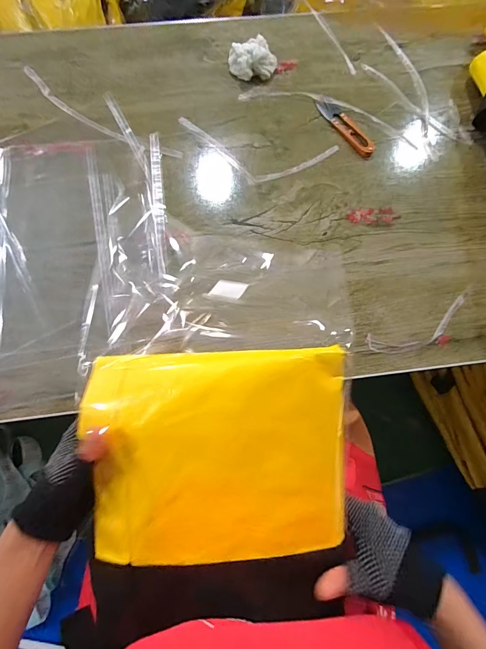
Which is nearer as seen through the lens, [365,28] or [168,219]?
[168,219]

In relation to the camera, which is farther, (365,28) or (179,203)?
(365,28)

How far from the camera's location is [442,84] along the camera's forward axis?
0.55 meters

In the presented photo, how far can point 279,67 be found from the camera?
1.779 feet

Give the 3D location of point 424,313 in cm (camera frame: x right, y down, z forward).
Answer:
(23.6, -1.4, 44.8)

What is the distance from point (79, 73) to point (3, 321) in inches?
15.59

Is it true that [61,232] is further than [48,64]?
No

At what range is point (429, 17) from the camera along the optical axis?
0.56 meters

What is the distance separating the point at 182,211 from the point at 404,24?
495 mm

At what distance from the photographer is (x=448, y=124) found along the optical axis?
51.8cm

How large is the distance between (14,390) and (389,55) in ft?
2.40

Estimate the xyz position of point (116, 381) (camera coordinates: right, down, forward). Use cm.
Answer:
(-12.2, 5.5, 33.2)

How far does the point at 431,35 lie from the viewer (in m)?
0.56

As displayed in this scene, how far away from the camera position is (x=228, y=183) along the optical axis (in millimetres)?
487

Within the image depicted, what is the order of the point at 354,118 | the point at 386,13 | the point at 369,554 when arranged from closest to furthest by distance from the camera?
the point at 369,554, the point at 354,118, the point at 386,13

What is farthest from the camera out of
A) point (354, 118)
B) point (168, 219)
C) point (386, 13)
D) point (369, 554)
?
point (386, 13)

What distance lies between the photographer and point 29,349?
1.407 ft

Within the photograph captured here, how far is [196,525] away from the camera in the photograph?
0.29 metres

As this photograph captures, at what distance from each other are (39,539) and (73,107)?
1.828 feet

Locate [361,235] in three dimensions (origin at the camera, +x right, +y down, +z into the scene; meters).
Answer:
(0.162, -0.122, 0.471)

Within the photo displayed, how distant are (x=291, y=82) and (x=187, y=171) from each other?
0.734ft

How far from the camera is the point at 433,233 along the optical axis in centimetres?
47.6

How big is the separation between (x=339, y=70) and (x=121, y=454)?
62.2 centimetres
